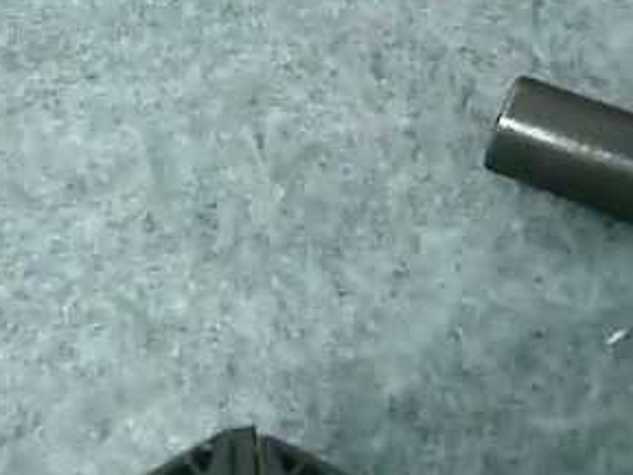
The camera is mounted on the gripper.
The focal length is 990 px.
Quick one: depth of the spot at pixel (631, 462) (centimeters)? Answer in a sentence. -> The z-distance from the camera to the spot at pixel (631, 462) is 16.1 cm.
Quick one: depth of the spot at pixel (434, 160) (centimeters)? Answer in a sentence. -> The z-distance from the camera to the spot at pixel (434, 160) is 18.7 cm.
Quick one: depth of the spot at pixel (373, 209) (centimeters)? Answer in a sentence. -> The z-distance from the camera to the spot at pixel (373, 209) is 18.4 cm.
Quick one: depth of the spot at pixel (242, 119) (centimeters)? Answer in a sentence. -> The z-distance from the camera to the spot at pixel (242, 119) is 19.5 cm.
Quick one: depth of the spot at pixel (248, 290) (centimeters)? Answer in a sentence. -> The z-distance from the camera to the spot at pixel (248, 290) is 17.9 cm.
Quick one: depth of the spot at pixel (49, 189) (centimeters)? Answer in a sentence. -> The z-distance from the camera to the spot at pixel (49, 189) is 19.1 cm.
